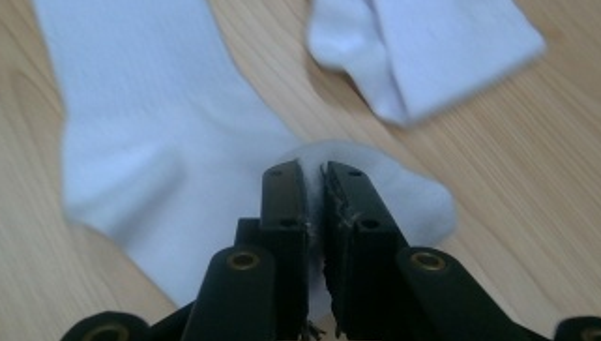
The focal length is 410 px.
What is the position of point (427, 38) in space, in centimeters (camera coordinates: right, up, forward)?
(5.4, 5.7, 18.1)

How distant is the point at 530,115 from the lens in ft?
0.64

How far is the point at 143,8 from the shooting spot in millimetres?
176

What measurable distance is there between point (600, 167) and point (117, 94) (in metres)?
0.21

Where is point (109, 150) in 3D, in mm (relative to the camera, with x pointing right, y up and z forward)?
(-76, 8, 156)

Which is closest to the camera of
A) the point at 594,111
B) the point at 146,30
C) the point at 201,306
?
the point at 201,306

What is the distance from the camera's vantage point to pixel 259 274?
68 millimetres

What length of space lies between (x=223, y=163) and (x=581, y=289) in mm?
155

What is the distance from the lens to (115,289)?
0.472 ft

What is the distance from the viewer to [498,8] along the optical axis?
196 millimetres

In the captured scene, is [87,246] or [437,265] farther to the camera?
[87,246]

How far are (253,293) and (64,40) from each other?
0.16 metres

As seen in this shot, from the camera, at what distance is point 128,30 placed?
172 mm

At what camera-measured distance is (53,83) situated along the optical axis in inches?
6.39

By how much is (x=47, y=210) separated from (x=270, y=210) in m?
0.11

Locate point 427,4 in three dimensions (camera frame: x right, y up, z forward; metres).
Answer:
(0.055, 0.073, 0.184)

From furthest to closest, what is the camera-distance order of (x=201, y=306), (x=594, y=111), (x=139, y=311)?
(x=594, y=111), (x=139, y=311), (x=201, y=306)

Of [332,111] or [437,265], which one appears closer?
[437,265]

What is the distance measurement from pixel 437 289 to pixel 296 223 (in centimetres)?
2.8

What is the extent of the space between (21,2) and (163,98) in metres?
0.08

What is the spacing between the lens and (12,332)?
0.439ft

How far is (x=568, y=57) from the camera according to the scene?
209mm
